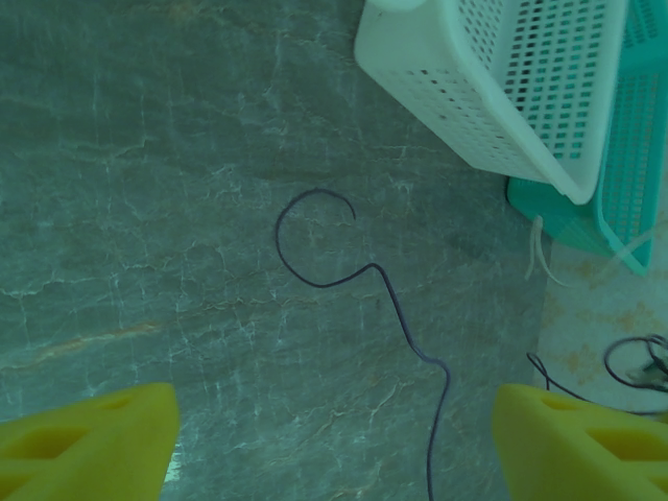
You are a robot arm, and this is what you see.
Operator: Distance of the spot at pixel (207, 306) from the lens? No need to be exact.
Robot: 0.23 m.
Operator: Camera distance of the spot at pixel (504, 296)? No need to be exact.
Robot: 0.49 m.
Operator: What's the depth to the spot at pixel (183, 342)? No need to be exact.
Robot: 0.23 m.
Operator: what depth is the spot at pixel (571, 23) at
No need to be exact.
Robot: 0.40 m.
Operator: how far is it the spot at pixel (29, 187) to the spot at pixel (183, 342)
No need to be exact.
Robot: 0.10 m.
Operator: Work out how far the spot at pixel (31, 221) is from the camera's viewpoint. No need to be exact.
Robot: 0.18 m.
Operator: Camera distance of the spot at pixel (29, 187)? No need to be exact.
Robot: 0.18 m.
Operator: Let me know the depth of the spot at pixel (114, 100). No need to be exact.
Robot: 0.20 m.
